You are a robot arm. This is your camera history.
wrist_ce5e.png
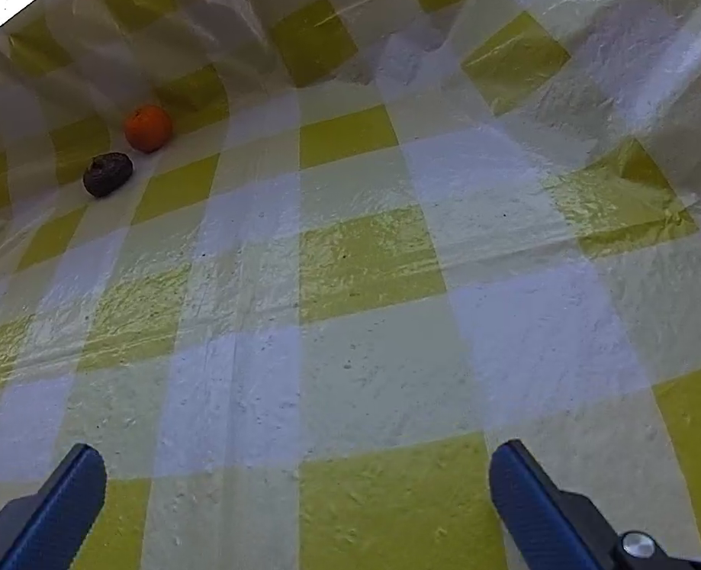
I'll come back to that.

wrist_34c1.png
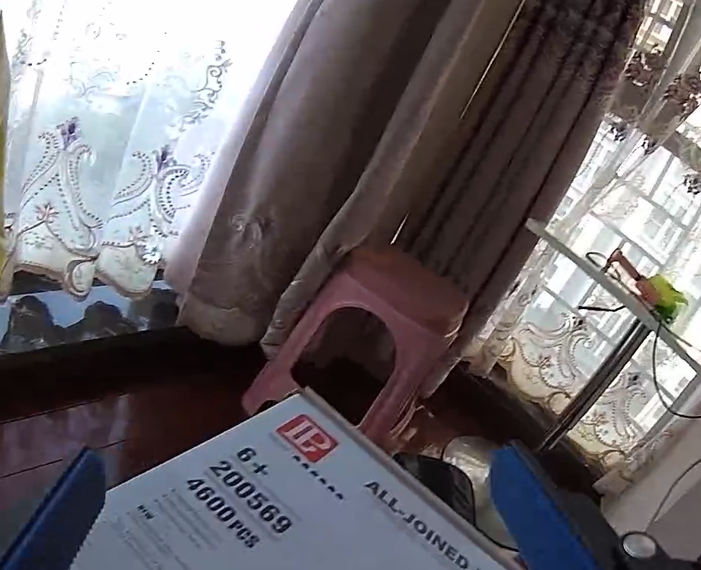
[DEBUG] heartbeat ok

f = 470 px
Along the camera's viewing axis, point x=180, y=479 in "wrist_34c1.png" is 215 mm out.
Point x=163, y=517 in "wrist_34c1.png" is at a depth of 190 mm.
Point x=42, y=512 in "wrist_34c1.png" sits 67 mm from the camera.
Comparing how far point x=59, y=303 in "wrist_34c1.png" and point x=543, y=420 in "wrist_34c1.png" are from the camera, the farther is point x=543, y=420 in "wrist_34c1.png".
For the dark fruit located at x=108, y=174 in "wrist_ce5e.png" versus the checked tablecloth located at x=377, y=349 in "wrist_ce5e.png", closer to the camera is the checked tablecloth.
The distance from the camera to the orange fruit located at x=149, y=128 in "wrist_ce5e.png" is 334 mm.
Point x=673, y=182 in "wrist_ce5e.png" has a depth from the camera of 169 mm.
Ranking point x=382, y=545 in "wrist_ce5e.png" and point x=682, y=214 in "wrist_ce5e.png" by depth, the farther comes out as point x=682, y=214 in "wrist_ce5e.png".
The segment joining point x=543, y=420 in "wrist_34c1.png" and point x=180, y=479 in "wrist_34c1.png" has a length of 1894 mm.
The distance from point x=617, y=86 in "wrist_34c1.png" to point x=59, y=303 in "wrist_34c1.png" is 1650 mm.
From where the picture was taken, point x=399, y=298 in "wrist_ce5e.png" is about 176 mm away.
